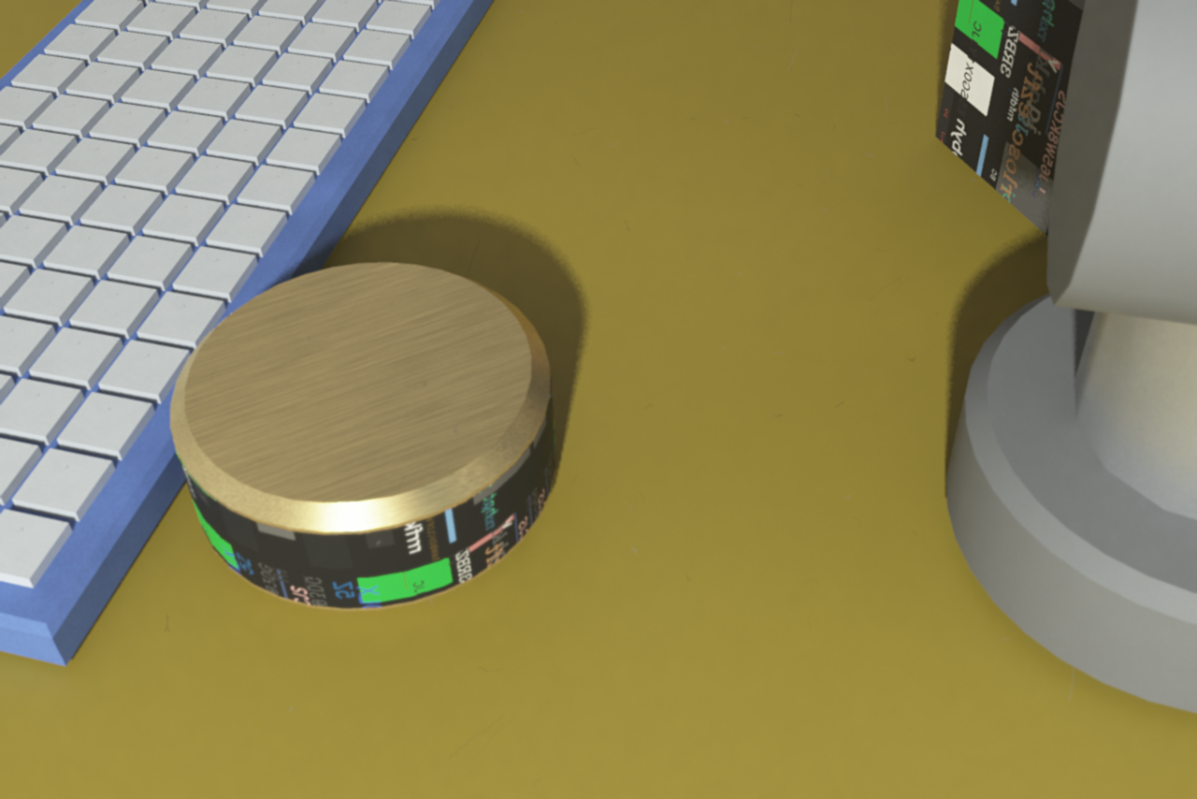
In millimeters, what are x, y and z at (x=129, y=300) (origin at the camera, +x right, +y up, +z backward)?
(-120, 25, -361)

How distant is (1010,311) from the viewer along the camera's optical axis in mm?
376

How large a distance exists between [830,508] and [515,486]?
7.6cm

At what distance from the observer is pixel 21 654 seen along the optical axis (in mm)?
302

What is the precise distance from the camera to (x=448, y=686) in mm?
297

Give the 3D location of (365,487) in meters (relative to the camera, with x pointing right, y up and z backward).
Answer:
(-0.048, -0.018, -0.290)

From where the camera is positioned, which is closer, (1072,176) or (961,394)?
(1072,176)

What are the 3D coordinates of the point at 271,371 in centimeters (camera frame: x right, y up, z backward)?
(-7.3, 0.6, -31.5)

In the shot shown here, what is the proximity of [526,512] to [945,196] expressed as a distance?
0.573ft

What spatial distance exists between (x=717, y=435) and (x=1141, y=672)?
0.112 m

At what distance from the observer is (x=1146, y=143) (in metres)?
0.216

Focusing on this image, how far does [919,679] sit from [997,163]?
0.176 metres

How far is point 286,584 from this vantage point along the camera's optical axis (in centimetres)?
30.4

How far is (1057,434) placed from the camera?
0.296 m

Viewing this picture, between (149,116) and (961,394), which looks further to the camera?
(149,116)

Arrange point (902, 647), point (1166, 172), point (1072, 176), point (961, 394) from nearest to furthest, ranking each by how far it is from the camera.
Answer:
point (1166, 172) → point (1072, 176) → point (902, 647) → point (961, 394)

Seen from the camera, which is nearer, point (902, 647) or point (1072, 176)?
point (1072, 176)

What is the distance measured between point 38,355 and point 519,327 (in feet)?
0.409

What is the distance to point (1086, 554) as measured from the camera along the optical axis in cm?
27.6

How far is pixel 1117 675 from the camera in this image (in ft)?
0.937

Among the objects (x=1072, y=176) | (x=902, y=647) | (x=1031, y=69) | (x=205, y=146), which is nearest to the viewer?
(x=1072, y=176)

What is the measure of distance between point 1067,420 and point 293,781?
0.580 feet

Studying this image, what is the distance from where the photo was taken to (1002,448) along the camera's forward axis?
29.4cm
